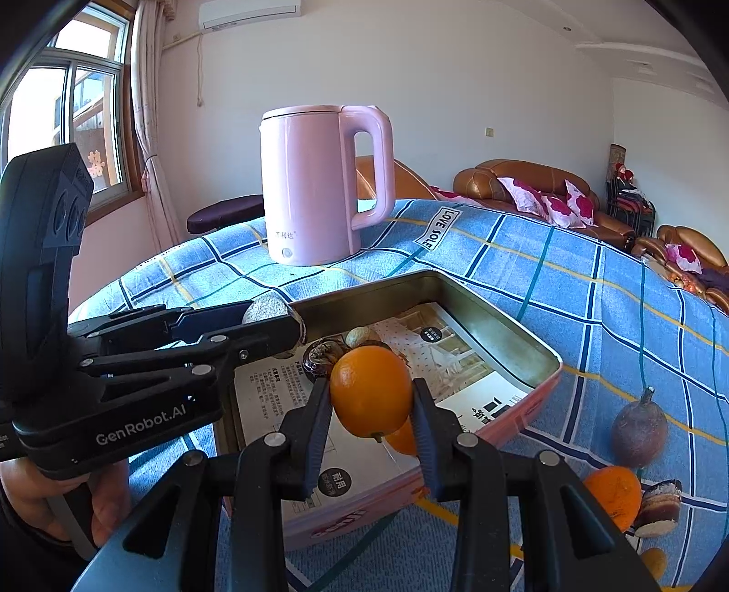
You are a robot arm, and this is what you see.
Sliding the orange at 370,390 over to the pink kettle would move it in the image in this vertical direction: up.
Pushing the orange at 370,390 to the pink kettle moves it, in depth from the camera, farther
